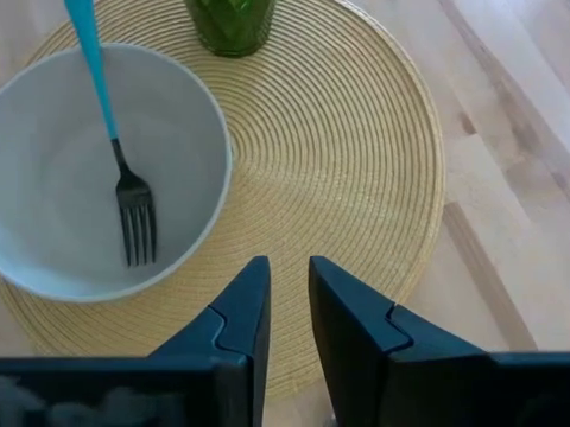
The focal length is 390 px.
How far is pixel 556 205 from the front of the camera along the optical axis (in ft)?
1.028

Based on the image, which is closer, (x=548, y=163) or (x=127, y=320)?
(x=127, y=320)

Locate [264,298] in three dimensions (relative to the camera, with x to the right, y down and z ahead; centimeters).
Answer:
(-0.4, 1.8, 8.0)

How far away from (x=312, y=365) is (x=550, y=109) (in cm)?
28.5

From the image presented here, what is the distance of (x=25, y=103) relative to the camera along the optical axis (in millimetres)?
252

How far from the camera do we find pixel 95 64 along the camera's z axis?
9.76 inches

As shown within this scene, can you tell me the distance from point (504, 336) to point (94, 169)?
0.333 metres

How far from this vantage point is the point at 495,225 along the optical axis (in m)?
0.307

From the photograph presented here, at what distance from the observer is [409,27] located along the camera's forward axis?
1.124 ft

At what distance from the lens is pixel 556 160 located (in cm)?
32.2

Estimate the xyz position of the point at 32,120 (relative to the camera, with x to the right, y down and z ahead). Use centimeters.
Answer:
(-17.9, -6.6, 26.2)

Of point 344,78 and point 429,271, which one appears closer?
point 429,271

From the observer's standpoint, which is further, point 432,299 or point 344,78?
point 344,78

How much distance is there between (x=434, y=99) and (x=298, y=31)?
12.9cm

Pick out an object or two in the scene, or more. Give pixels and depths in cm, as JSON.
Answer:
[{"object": "fork", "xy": [133, 192], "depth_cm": 28.7}]

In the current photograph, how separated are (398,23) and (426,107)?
8.6 centimetres

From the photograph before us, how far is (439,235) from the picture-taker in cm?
30.4

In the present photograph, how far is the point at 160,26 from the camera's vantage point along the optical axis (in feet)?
1.076
